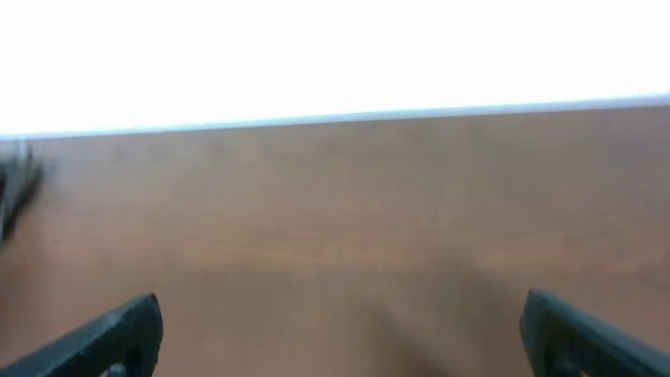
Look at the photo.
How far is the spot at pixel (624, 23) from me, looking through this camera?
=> 49.3 centimetres
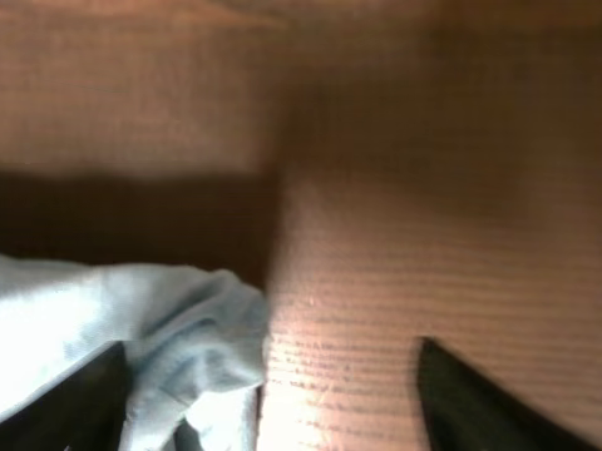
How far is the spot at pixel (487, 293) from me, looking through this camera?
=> 16.0 centimetres
